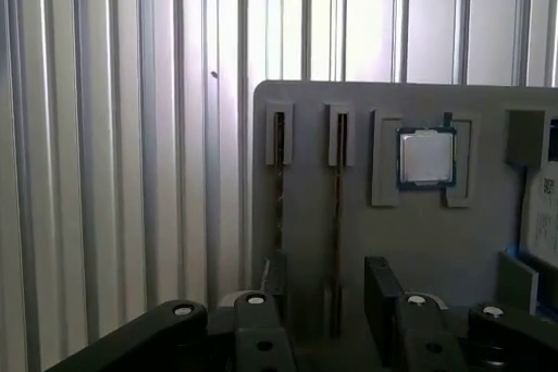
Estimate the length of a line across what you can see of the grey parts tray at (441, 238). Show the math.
Real size ≈ 17.0 cm
Edges: (253, 229), (515, 234)
Size in pixels = √((515 − 253)² + (234 − 229)²) = 262 px
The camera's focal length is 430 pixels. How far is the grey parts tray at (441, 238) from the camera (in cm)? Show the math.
Depth = focal length × real size ÷ size in pixels = 430 × 17.0 ÷ 262 = 27.9 cm
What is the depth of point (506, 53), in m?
0.27
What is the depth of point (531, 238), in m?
0.26
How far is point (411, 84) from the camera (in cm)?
26.7
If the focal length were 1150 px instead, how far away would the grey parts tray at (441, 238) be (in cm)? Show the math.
Depth = focal length × real size ÷ size in pixels = 1150 × 17.0 ÷ 262 = 74.6 cm
